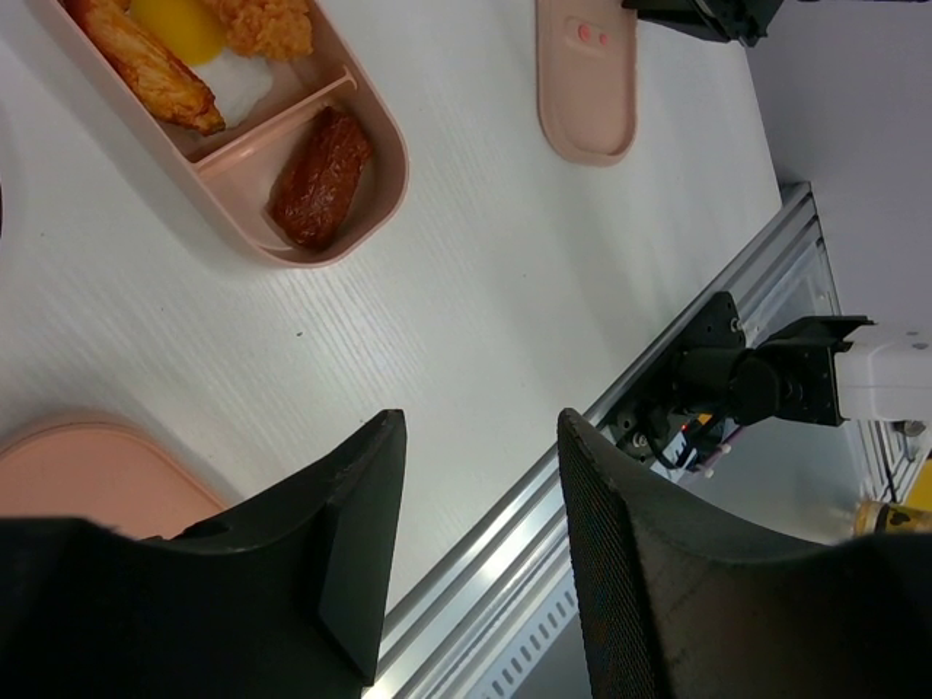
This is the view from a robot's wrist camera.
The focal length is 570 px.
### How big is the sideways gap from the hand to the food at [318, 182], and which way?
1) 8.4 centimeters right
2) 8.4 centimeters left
2

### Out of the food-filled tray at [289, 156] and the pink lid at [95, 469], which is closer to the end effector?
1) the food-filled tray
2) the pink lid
2

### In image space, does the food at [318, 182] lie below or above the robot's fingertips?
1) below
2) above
2

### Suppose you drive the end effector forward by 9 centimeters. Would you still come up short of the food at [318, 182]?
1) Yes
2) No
1

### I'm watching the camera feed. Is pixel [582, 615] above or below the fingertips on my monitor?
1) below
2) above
1

